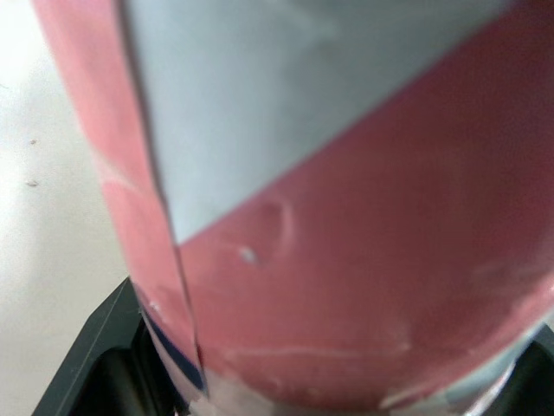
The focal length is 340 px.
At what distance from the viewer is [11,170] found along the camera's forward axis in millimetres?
134

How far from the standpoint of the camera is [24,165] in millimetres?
133

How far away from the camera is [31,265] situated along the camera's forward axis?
12.4 cm

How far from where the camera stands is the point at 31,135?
13.5 cm

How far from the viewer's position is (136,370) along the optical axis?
0.214 feet

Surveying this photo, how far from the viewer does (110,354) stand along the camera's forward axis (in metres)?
0.062

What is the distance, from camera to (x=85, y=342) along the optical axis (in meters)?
0.064
